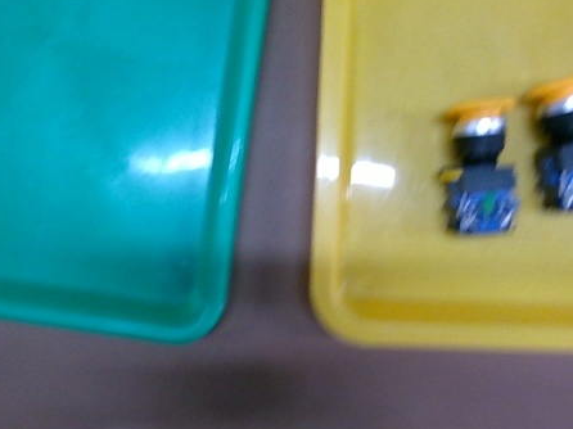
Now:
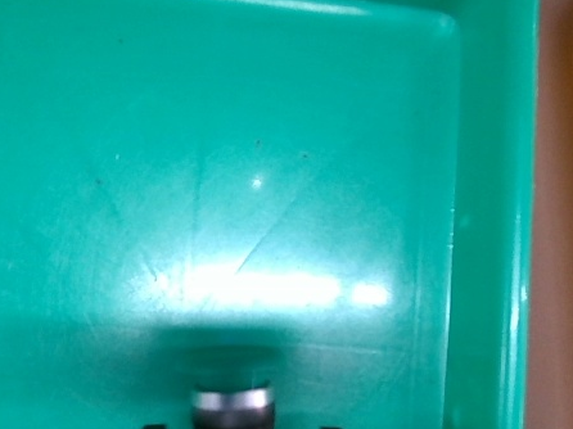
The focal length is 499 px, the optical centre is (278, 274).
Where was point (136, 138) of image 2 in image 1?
out of view
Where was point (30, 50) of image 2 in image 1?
out of view
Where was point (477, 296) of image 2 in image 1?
[238, 26]
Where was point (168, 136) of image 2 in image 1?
out of view
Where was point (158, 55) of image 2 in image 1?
out of view
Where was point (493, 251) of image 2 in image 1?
out of view
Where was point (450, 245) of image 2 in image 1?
out of view
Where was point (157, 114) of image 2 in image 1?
out of view
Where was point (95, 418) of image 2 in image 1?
out of view
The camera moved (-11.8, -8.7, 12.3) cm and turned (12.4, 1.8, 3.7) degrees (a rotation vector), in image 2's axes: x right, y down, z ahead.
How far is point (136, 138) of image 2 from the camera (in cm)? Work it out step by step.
Match in image 1: out of view, so can't triangulate
Depth by eye ≈ 20.0 cm
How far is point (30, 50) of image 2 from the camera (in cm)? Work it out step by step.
Match in image 1: out of view, so can't triangulate
Depth by eye ≈ 19.9 cm
